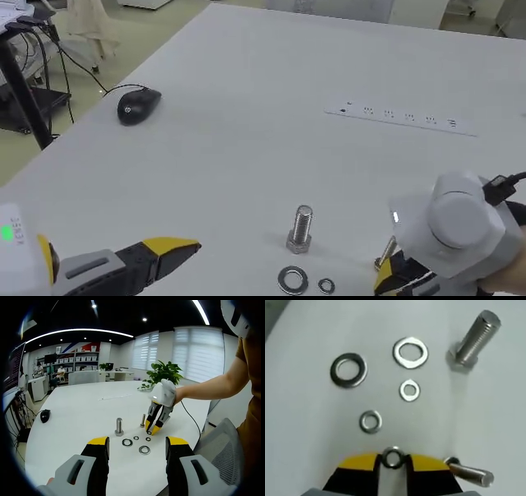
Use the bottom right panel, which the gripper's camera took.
In this picture, how far from the camera is the large washers at pixel 348,369? Answer in a sentence. -> The photo places the large washers at pixel 348,369 at a depth of 14.9 cm.
Would you mind estimating how wide the loose small washers at pixel 370,421 is? Answer in a sentence. -> Side to side, the width of the loose small washers at pixel 370,421 is about 1.9 cm.
What's the depth to the large bolt at pixel 472,342? Answer in a sentence. -> The depth at the large bolt at pixel 472,342 is 11.4 cm.
So how far away from us is the loose small washers at pixel 370,421 in this picture? Answer in a sentence. -> The loose small washers at pixel 370,421 appear at a camera distance of 13.2 cm.
